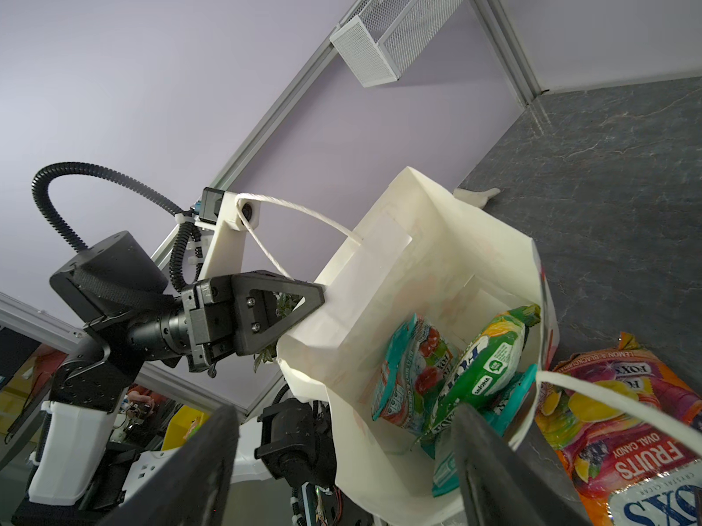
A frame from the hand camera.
The scene depth at point (322, 485) is 45 cm.
Point (322, 485) and point (23, 72) sit about 75 cm from each other.
Point (13, 132) lies at roughly 46 cm from the camera.
Of the two, point (40, 263) and point (133, 44), the farther is point (40, 263).
Point (23, 72) has a depth from the camera of 44 cm.
The distance from the camera to point (66, 286) is 25 cm.
